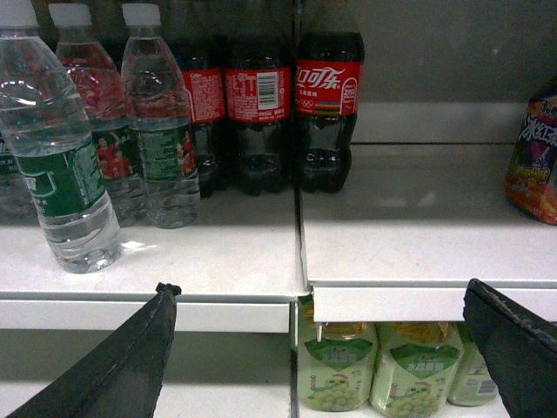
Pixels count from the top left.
[INFO] camera range to the spot at (106, 232): 336 millimeters
[INFO] camera range to the spot at (95, 309): 311 millimeters
[INFO] camera range to the spot at (515, 198): 415 millimeters
[INFO] camera range to the spot at (144, 111): 336 millimeters
[INFO] camera range to the spot at (300, 125): 427 millimeters
[INFO] camera range to the spot at (106, 377): 67 millimeters
[INFO] est. distance the spot at (95, 309) to the spot at (106, 377): 284 millimeters
[INFO] the spot at (499, 307) range from camera: 85 millimeters
